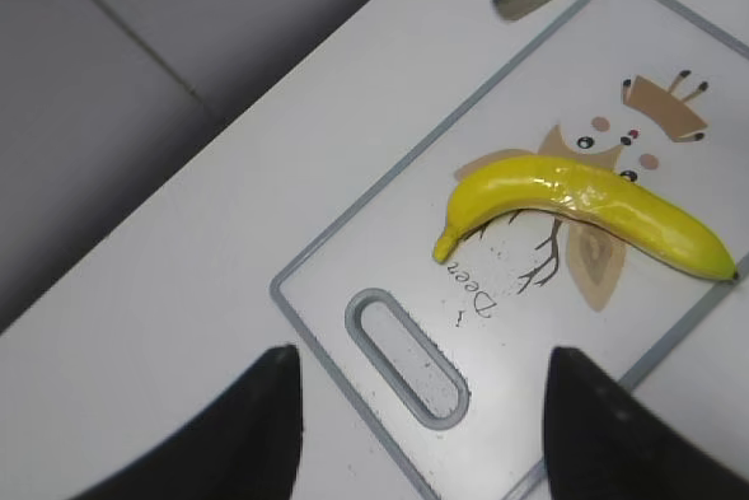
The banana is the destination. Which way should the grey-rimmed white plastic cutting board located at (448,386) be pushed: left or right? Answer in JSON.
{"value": "right"}
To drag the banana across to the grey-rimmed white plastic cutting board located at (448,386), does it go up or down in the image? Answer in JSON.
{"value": "down"}
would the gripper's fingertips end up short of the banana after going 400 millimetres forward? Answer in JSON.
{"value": false}
